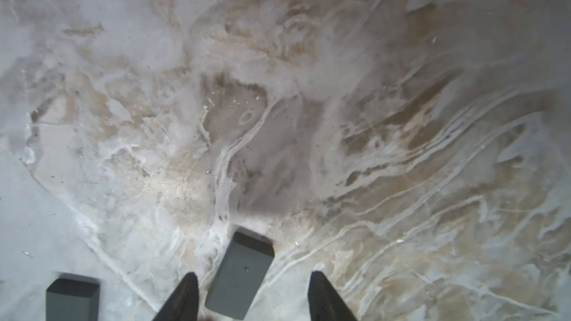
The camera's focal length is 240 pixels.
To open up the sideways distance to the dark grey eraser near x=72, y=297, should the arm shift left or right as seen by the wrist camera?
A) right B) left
A) right
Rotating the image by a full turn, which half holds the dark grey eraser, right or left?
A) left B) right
A) left
